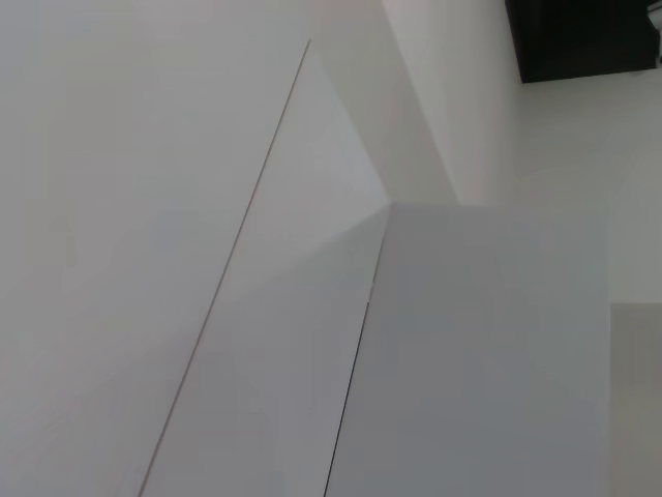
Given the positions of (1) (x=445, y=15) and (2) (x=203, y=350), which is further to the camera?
(1) (x=445, y=15)

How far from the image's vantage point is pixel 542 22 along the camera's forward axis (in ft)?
7.668

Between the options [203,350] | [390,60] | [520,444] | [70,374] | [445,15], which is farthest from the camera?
[445,15]

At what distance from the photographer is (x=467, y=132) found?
177.8cm

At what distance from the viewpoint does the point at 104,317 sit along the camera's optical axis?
21.49 inches

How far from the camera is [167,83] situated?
0.626 m

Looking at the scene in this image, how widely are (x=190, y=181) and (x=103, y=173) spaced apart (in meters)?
0.119

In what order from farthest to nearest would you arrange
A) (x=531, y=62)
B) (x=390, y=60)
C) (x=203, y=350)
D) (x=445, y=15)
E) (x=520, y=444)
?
(x=531, y=62) > (x=445, y=15) > (x=390, y=60) > (x=520, y=444) > (x=203, y=350)

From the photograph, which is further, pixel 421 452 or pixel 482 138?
pixel 482 138

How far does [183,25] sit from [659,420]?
1541 millimetres

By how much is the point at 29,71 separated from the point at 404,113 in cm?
93.8

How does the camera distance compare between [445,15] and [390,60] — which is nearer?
[390,60]

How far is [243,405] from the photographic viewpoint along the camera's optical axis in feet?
2.415

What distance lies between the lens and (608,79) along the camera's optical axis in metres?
2.368

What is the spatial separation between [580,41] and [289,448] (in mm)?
2072

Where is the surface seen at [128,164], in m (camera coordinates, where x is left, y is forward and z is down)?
(0.177, 0.576, -0.079)

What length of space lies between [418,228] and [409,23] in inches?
19.56

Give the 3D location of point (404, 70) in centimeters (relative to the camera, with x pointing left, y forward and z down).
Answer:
(-17.1, 133.6, -38.1)

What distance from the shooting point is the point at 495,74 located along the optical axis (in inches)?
83.79

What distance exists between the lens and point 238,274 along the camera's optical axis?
2.403 ft

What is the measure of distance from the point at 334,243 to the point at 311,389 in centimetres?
22.5

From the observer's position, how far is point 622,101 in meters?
2.283

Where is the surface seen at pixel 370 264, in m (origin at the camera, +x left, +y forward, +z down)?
(-0.082, 1.107, 0.023)
